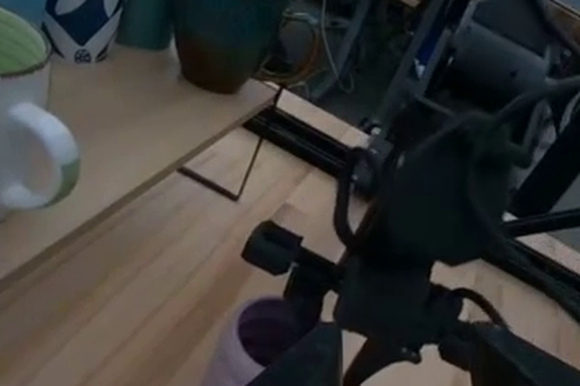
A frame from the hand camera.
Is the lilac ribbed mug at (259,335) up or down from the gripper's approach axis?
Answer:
Down
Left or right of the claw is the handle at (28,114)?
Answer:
Left
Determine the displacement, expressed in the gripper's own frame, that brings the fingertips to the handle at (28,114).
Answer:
17.1 cm to the left / 3.3 cm up / 16.4 cm forward
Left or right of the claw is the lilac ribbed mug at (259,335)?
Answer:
Left
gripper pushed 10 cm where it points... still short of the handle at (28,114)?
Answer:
Yes
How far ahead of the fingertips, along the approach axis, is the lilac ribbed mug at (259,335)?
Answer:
27.6 cm
